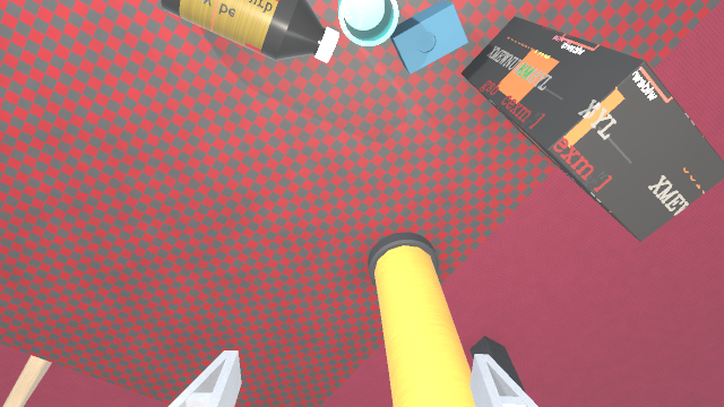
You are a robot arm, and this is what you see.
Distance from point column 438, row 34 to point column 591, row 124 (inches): 7.2
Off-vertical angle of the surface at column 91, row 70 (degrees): 90
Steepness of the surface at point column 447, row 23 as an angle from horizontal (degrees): 0
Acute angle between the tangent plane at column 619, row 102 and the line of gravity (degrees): 90
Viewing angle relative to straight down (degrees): 29
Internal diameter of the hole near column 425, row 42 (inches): 0.7
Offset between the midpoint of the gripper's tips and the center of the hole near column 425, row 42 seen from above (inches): 3.7
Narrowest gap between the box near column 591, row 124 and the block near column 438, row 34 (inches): 1.2
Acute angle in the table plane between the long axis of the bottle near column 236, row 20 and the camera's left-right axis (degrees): 26
